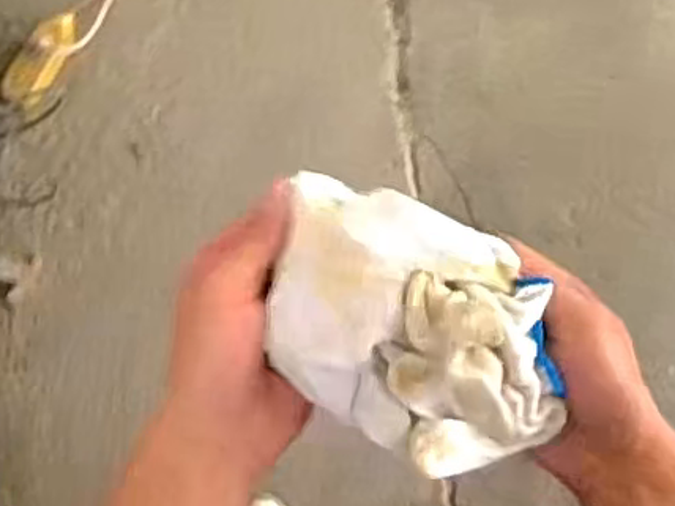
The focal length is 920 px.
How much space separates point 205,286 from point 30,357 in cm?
127.4

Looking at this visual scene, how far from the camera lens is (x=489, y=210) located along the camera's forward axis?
1510 mm

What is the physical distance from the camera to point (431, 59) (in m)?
1.554

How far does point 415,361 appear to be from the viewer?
0.374m

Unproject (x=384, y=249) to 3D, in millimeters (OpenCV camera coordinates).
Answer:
(20, -1, 381)

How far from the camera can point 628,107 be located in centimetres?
146.1

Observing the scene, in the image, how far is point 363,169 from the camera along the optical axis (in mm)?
1524

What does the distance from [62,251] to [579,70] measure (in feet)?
2.940

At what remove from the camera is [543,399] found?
0.402m

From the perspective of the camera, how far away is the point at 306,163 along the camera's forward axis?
152.0cm

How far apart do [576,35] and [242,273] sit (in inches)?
48.95

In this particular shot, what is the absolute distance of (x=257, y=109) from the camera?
5.142 feet

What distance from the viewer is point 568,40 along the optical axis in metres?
1.501

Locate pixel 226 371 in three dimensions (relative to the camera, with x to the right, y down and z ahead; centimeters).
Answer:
(-4.5, 4.9, 38.2)

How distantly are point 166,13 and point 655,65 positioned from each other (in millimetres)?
800

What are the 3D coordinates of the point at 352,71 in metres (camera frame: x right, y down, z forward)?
(0.029, -0.294, 1.543)
